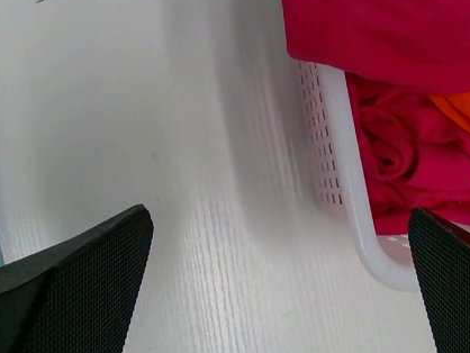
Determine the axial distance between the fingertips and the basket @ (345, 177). Approx. 0.056m.
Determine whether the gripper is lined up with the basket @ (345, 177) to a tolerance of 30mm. No.
